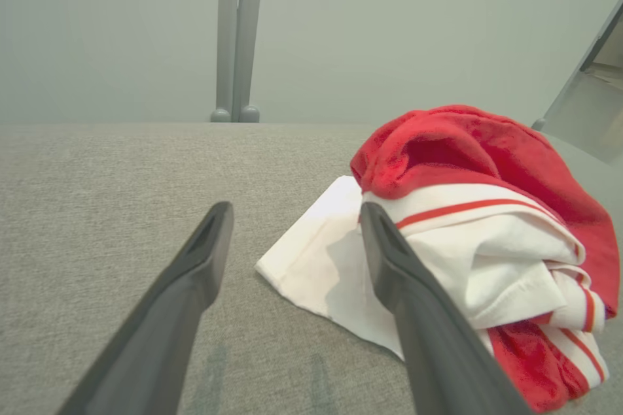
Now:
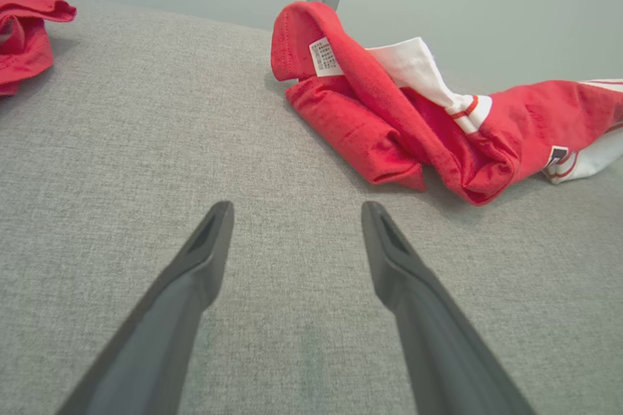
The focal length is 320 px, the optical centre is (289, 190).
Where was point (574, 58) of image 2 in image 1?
[500, 71]
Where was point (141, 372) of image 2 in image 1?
on the gripper
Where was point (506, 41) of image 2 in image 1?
[434, 67]
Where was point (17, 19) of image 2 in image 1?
out of view
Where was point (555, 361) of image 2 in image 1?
out of view
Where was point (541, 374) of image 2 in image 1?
out of view
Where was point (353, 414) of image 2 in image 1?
out of view
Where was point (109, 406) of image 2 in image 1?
on the gripper
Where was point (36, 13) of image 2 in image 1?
out of view
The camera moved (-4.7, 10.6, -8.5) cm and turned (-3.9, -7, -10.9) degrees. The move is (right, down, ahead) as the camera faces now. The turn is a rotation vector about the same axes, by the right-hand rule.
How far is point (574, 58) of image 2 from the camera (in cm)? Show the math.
Same point in image 1: (500, 71)
Lens distortion: too large to triangulate
Depth ≈ 84.2 cm
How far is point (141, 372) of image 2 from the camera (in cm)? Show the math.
Same point in image 1: it moves with the camera, so can't triangulate
Depth ≈ 5.9 cm
